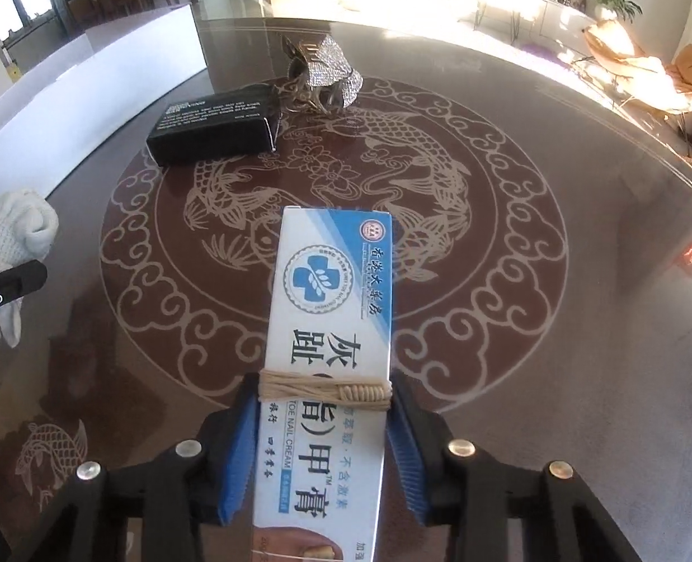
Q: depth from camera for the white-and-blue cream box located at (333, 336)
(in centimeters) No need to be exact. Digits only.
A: 11
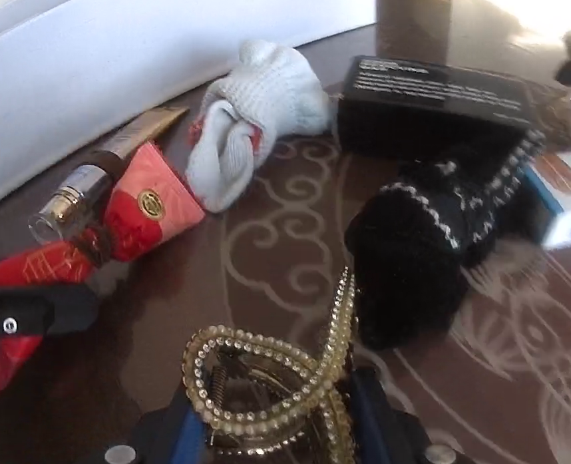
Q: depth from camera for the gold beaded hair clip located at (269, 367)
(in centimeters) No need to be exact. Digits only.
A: 11
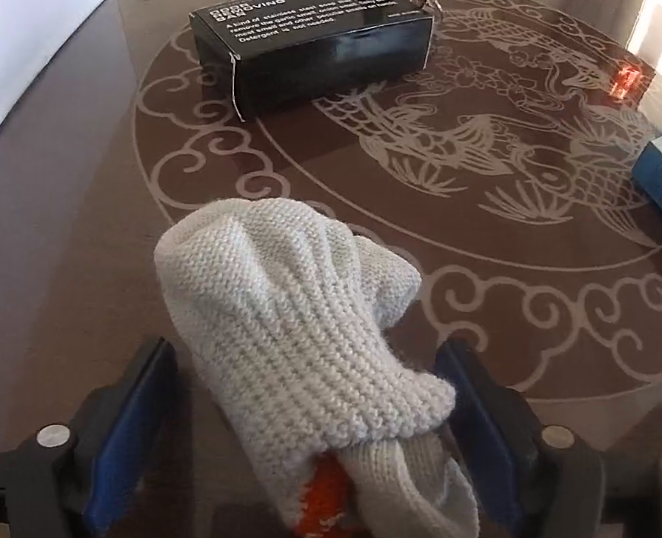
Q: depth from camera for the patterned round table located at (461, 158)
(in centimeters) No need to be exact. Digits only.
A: 18
